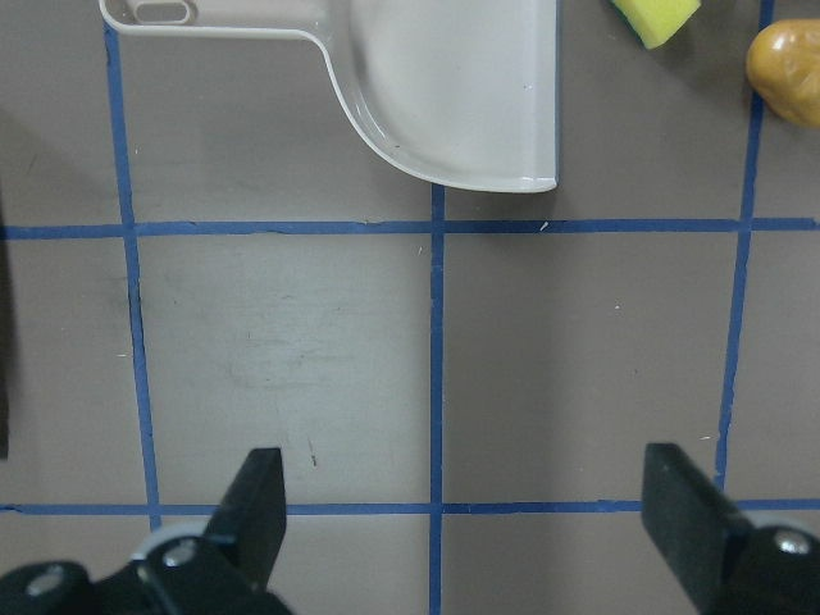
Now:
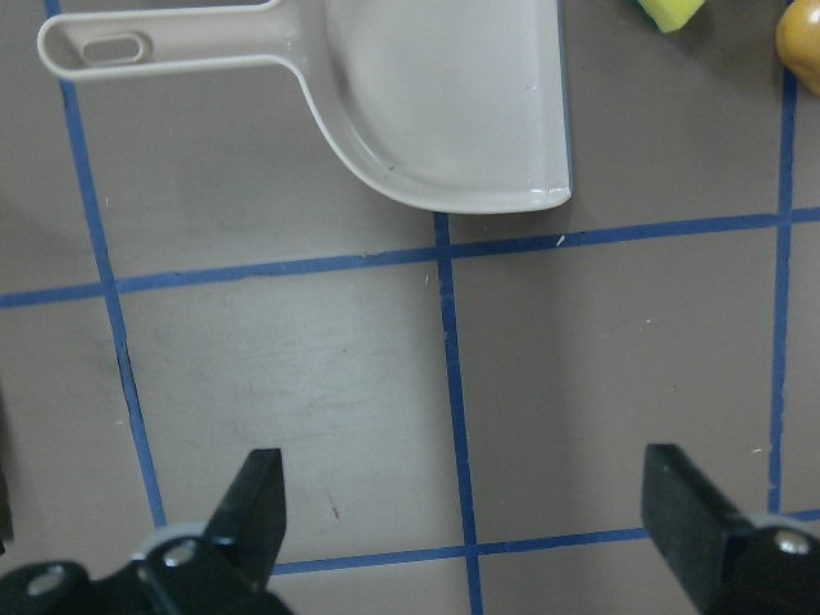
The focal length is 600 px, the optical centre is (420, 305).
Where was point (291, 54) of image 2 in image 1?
[318, 32]
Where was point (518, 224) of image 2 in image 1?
[506, 208]
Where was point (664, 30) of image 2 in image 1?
[648, 46]
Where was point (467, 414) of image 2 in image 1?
[444, 378]
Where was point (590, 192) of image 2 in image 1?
[573, 185]
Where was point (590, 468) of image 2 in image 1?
[552, 440]
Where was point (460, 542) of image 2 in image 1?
[426, 500]
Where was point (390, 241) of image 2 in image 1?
[389, 211]
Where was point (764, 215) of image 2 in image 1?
[727, 221]
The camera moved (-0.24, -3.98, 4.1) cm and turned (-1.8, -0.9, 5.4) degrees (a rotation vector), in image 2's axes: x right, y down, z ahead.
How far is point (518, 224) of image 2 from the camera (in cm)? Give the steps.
Same point in image 1: (506, 208)
Lens distortion: small
With the camera's turn undone = (506, 208) rotated by (1.8, 0.9, -5.4) degrees = (506, 180)
Disparity in y = 180 − 224 = -44 px
Pixels from centre = 180 − 305 = -125 px
Depth = (focal length × move down − pixels from centre × move ahead) ÷ disparity = (600 × (-3.98) − (-125) × 4.1) ÷ (-44) = (-2388 − (-512.5)) ÷ (-44) = -1875.5 ÷ (-44) = 42.6 cm
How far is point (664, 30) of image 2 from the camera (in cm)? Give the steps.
Same point in image 1: (648, 46)
Lens distortion: small
With the camera's turn undone = (648, 46) rotated by (1.8, 0.9, -5.4) degrees = (635, 0)
Disparity in y = 0 − 30 = -30 px
Pixels from centre = 0 − 305 = -305 px
Depth = (focal length × move down − pixels from centre × move ahead) ÷ disparity = (600 × (-3.98) − (-305) × 4.1) ÷ (-30) = (-2388 − (-1250.5)) ÷ (-30) = -1137.5 ÷ (-30) = 37.9 cm
